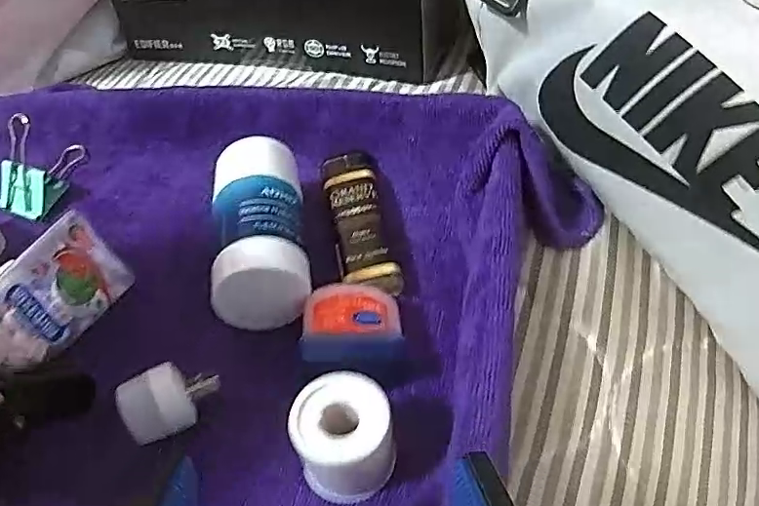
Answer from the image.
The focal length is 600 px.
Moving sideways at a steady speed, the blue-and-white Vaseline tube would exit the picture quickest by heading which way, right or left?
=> left
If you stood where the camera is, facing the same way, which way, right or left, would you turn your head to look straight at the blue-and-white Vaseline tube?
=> left
